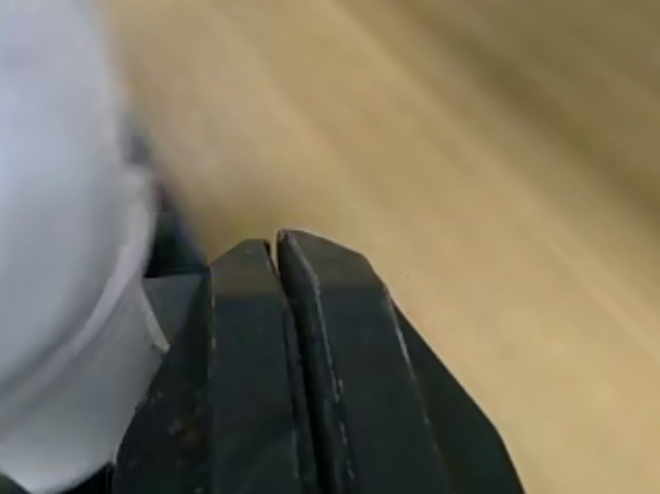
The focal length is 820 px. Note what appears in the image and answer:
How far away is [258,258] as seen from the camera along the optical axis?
85 millimetres

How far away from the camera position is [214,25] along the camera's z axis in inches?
14.94

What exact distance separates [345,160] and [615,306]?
4.41 inches

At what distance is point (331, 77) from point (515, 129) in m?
0.084

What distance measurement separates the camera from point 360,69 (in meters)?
0.332

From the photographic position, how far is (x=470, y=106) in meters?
0.302

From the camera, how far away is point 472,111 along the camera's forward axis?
30.1 cm

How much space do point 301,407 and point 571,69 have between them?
0.812 feet

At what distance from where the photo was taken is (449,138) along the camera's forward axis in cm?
30.3

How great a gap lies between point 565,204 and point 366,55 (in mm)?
104

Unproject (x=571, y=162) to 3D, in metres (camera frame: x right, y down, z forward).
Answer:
(0.078, -0.028, 0.280)

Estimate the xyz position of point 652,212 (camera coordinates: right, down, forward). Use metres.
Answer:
(0.097, -0.011, 0.264)

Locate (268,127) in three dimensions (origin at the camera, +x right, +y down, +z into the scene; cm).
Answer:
(-2.6, -5.1, 34.7)

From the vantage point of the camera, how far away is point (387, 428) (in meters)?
0.066

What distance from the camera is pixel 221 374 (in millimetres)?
68

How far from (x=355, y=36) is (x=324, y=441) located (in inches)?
11.44

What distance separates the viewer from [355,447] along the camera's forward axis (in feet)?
0.210
